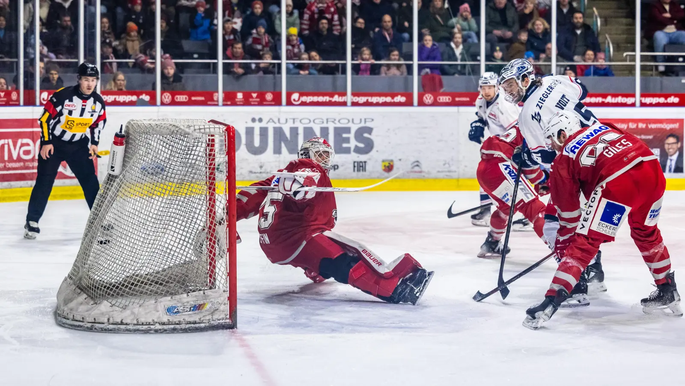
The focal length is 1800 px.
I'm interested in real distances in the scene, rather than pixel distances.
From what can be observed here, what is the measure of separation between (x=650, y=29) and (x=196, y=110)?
5663 mm

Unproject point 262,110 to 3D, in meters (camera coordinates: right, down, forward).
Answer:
(-0.81, -0.84, 18.19)

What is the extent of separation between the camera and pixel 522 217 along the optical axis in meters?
13.7

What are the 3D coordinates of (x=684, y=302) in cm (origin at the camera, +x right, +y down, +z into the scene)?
(158, 50, 829)

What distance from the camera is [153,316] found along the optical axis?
696cm

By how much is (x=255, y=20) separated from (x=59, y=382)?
14.2 metres

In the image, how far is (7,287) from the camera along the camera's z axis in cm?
886

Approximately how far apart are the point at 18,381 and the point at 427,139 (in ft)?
43.3

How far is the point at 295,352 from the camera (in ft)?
21.2

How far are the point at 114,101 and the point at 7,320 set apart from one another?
11.0 m

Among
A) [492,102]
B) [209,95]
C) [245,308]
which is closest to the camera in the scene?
[245,308]

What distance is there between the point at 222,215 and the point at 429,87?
12401 millimetres

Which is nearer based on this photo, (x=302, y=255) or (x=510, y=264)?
(x=302, y=255)

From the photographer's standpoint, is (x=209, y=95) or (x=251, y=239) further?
(x=209, y=95)

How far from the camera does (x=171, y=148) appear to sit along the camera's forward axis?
7.29 m

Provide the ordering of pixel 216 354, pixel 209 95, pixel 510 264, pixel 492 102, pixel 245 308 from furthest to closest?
1. pixel 209 95
2. pixel 492 102
3. pixel 510 264
4. pixel 245 308
5. pixel 216 354

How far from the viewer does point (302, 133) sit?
18297 mm

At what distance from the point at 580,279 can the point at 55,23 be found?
10054 millimetres

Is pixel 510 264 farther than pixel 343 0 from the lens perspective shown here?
No

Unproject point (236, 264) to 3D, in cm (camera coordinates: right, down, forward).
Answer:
(-41, 28, 701)

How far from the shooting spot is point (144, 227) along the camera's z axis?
729 centimetres

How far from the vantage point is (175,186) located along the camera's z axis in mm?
7242

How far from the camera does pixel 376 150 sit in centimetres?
1861
